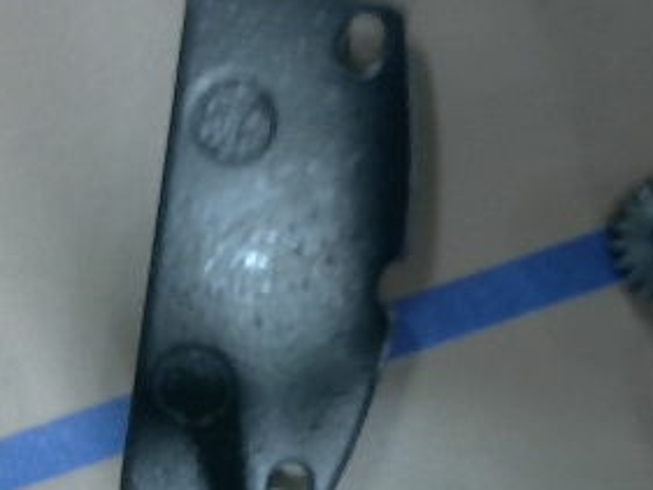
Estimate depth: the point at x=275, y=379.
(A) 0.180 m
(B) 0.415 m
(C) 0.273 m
A

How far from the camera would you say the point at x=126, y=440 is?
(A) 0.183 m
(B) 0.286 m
A

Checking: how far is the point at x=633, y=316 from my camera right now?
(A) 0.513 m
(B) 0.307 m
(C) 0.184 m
C

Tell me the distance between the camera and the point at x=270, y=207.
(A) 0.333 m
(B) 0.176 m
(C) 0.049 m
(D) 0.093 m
B

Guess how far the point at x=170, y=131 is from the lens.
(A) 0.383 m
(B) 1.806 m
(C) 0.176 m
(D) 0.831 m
C

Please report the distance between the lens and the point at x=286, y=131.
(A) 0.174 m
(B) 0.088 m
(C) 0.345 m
A

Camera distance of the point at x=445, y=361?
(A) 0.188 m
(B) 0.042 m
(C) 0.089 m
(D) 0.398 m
A

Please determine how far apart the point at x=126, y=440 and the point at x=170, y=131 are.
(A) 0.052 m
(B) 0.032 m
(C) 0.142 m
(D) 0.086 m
A

